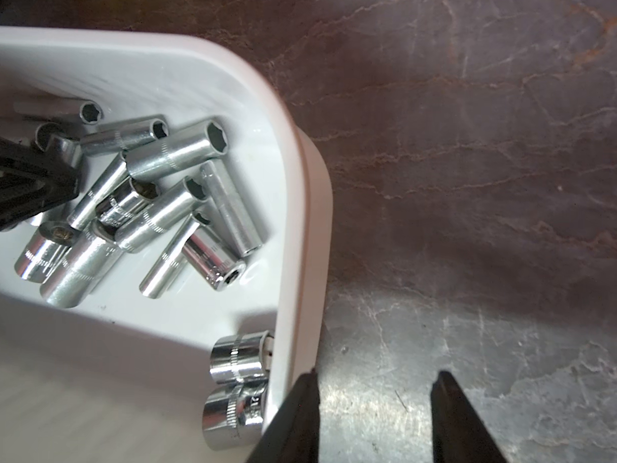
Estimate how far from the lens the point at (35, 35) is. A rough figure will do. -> Depth: 14 cm.
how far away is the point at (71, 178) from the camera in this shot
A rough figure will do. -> Roughly 21 cm.
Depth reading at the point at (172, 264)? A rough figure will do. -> Maybe 18 cm.
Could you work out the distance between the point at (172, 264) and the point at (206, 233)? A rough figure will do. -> 2 cm or so.
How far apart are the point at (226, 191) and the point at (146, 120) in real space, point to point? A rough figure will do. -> It's about 6 cm.
